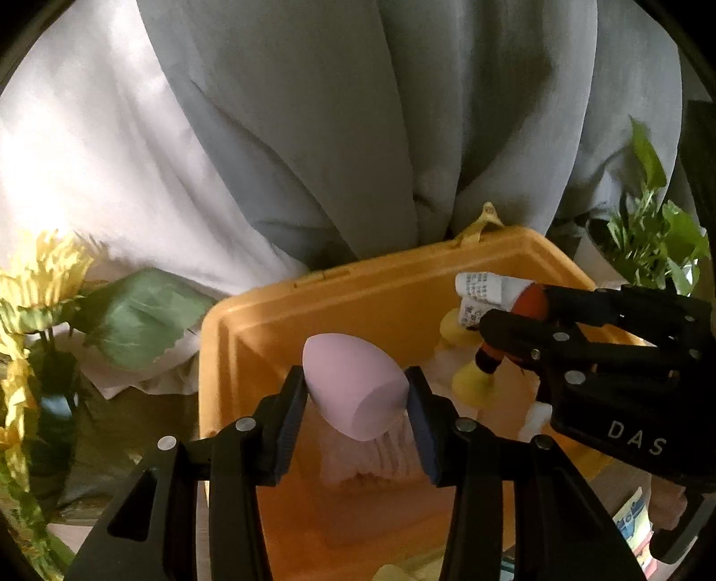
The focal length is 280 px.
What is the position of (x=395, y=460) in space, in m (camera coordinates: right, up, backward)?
(0.030, -0.115, -0.176)

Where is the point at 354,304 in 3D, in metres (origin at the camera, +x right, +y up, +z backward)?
(-0.001, -0.001, -0.191)

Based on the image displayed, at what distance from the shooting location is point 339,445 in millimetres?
186

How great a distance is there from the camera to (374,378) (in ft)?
0.30

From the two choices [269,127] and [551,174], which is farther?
[551,174]

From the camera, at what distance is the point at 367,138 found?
143 mm

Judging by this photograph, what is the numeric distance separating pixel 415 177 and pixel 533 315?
0.469 feet

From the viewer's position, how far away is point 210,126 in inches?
6.26

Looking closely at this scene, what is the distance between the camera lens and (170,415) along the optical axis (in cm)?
25.0

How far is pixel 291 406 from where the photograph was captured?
0.280 feet

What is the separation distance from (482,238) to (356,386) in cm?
17.4

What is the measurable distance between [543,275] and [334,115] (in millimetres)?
208

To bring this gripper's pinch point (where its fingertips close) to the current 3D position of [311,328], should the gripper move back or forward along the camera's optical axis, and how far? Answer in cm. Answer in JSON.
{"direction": "forward", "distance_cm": 6.2}

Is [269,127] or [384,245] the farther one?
[384,245]

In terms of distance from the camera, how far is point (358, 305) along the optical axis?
193mm

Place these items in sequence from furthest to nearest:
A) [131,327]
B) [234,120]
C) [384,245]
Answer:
[384,245] > [234,120] > [131,327]

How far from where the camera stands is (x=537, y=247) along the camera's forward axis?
20.3cm

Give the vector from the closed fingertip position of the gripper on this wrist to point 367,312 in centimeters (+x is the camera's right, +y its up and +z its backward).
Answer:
(0.9, 2.8, -6.8)

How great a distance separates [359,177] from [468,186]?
4.26 inches

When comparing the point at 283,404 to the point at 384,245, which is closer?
the point at 283,404

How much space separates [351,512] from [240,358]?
144 millimetres

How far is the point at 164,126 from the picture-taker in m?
0.14

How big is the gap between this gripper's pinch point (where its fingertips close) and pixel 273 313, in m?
0.08

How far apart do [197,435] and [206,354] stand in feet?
0.55

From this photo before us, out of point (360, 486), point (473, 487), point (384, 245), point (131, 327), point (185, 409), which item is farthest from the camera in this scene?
point (185, 409)

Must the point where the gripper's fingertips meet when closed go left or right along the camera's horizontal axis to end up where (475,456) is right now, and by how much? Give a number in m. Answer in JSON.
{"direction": "right", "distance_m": 0.032}

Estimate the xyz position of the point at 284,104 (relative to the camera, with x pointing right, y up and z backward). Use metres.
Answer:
(-0.039, 0.110, -0.119)
